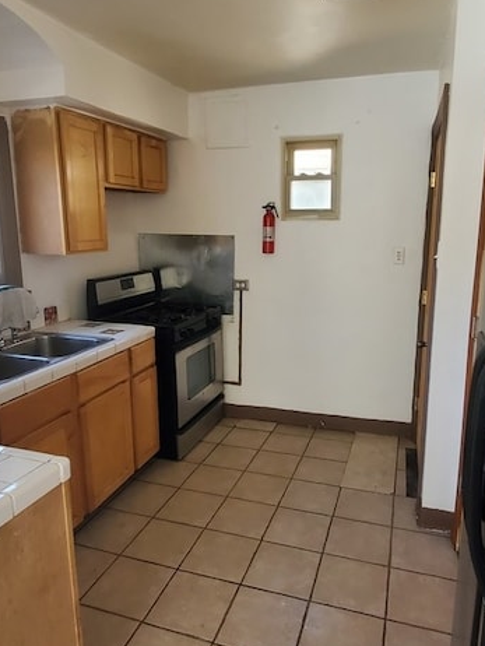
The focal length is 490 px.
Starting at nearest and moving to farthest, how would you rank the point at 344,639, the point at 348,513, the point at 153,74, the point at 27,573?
the point at 27,573
the point at 344,639
the point at 348,513
the point at 153,74

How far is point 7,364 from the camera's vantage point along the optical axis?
2419 millimetres

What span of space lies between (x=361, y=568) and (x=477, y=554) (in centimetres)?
152

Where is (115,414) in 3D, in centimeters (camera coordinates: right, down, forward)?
(-67, 48, 259)

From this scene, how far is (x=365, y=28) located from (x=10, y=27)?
1.62m

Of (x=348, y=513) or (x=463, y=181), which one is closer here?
(x=463, y=181)

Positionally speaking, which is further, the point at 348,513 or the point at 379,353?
the point at 379,353

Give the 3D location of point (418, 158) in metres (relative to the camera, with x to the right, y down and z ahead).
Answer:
(1.13, -1.06, 3.13)

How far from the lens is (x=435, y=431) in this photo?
235 cm

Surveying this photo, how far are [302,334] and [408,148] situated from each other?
1.43 m

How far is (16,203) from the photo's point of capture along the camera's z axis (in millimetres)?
2656

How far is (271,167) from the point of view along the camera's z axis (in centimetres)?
342

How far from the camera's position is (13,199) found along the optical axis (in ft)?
8.66

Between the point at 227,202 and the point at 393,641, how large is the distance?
2.79 meters

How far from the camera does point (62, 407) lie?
2218 millimetres

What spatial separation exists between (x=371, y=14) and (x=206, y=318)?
2125mm

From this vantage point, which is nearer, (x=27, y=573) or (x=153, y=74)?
(x=27, y=573)

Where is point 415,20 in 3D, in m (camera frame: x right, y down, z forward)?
(0.80, -1.40, 2.25)

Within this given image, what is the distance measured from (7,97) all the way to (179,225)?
1498 millimetres

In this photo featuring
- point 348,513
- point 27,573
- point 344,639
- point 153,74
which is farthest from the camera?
point 153,74

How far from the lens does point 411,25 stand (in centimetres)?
231

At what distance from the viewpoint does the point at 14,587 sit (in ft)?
3.89

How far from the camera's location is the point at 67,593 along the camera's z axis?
4.50 ft
